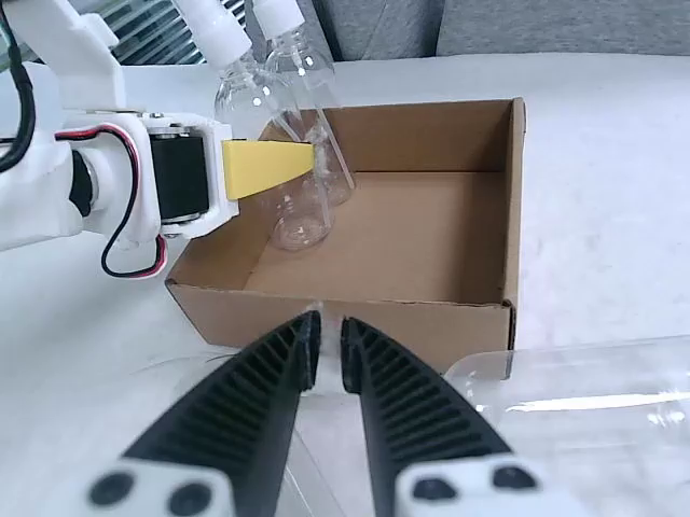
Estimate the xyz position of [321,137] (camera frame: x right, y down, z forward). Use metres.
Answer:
(-0.020, -0.074, 0.296)

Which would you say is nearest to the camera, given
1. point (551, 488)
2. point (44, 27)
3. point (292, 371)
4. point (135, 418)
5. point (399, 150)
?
point (551, 488)

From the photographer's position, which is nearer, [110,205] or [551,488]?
[551,488]

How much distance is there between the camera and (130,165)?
0.565 feet

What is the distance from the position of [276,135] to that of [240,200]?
0.162ft

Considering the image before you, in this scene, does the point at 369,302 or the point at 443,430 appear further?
the point at 369,302

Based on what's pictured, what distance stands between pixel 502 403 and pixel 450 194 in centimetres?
15.5

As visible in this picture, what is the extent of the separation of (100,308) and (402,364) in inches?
10.00

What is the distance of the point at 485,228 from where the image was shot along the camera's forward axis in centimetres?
30.1

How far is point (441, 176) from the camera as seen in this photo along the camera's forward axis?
0.341 m

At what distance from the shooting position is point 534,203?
31.5 cm

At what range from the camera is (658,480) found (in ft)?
0.612

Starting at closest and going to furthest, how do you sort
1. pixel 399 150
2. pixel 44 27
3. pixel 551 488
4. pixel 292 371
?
pixel 551 488 → pixel 292 371 → pixel 44 27 → pixel 399 150

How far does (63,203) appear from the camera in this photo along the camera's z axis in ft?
0.538

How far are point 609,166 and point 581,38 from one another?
0.160m

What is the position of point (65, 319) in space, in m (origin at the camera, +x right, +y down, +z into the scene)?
(-0.179, 0.037, 0.302)

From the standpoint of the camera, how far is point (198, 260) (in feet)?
0.825

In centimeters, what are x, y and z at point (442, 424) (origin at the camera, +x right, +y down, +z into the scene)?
(1.7, 3.1, 9.2)

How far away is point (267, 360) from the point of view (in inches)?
4.50

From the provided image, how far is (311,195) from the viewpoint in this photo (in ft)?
0.976

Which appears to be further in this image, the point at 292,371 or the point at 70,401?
the point at 70,401

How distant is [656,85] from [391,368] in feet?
1.303

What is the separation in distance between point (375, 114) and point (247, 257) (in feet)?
0.406
